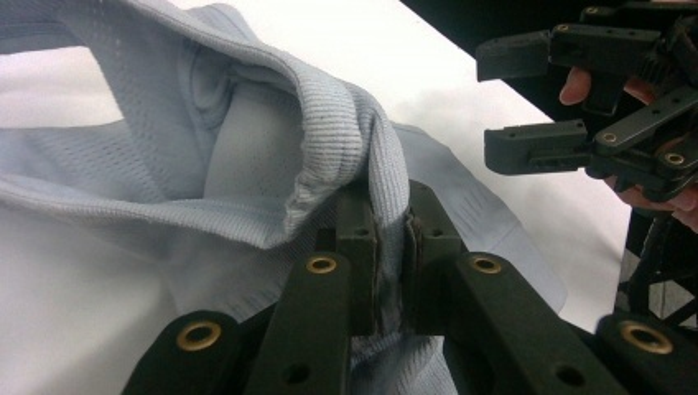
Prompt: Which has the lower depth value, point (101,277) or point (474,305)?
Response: point (474,305)

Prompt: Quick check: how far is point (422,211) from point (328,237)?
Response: approx. 2.5 centimetres

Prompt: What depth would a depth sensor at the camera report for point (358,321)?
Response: approx. 8.0 centimetres

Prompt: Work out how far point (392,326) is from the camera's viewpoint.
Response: approx. 9.0 centimetres

